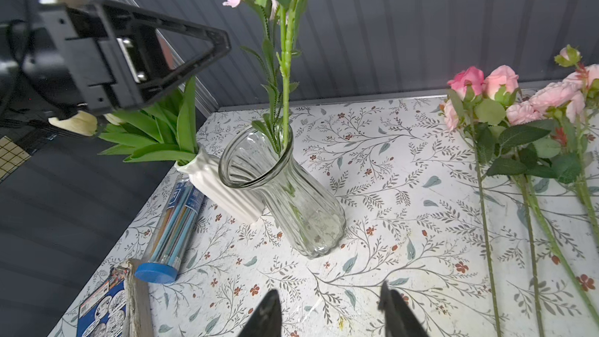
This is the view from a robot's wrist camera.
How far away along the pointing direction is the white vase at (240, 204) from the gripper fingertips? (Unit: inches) 12.6 in forward.
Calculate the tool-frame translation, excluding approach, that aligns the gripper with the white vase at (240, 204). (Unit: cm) Shift 18.0 cm to the left and 19.0 cm down.
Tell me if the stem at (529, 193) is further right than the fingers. Yes
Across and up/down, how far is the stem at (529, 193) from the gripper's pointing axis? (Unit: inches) The in-plane displacement from the gripper axis to the stem at (529, 193) amounts to 10.8 in to the right and 4.4 in down.
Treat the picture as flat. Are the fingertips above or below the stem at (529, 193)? In the picture, the fingertips are below the stem at (529, 193).
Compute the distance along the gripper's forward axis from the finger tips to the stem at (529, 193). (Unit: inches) Approximately 9.4 in.
